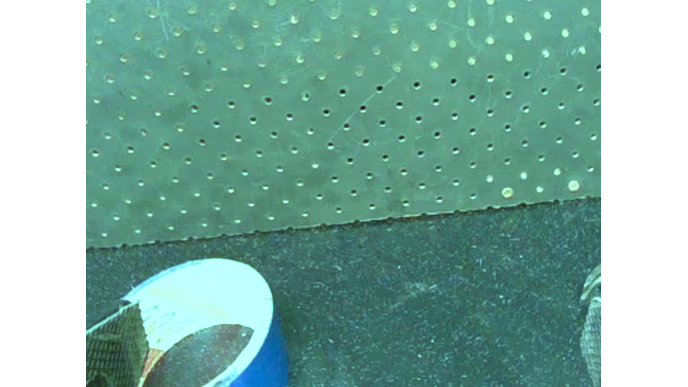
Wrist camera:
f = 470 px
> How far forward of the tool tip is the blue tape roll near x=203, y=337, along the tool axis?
0.120 meters
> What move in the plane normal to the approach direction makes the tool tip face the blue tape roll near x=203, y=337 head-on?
left: 0.098 meters / down: 0.148 meters
